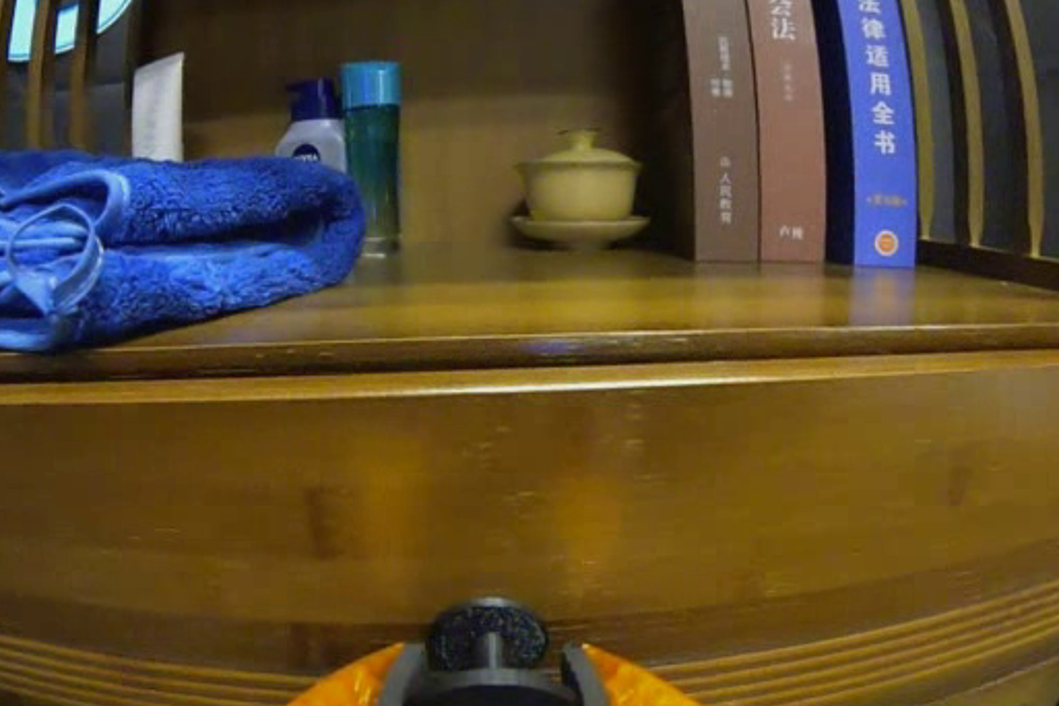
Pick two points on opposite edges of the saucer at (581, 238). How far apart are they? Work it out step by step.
True span: about 6.9 cm
Opposite edges: (521, 232), (634, 232)
Span in pixels = 634 - 521 = 113 px
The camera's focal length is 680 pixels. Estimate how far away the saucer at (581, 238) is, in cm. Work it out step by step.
Distance = focal length * true span / span in pixels = 680 * 6.9 / 113 = 41.5 cm
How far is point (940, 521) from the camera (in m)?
0.144
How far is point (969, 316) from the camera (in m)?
0.162
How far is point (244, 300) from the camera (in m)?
0.206
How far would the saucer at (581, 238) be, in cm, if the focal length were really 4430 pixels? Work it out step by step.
Distance = focal length * true span / span in pixels = 4430 * 6.9 / 113 = 270.5 cm
